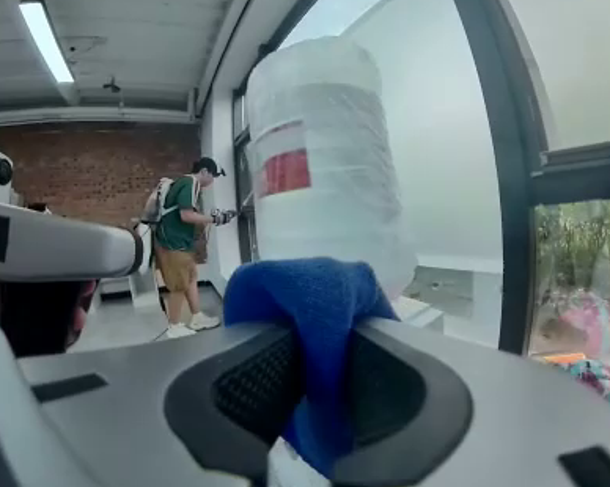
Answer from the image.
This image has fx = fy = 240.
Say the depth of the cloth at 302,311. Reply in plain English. Roughly 9.9 cm.
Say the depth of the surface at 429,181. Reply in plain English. Roughly 82.0 cm.
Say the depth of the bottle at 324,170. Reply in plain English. Roughly 30.7 cm.
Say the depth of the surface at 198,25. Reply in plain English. Roughly 161.0 cm.
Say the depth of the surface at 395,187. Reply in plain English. Roughly 34.5 cm.
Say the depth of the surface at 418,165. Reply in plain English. Roughly 84.6 cm.
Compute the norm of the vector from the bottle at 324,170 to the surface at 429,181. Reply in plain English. 70.1 cm or so.
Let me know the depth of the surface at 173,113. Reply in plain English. The camera is 289.2 cm from the surface at 173,113.
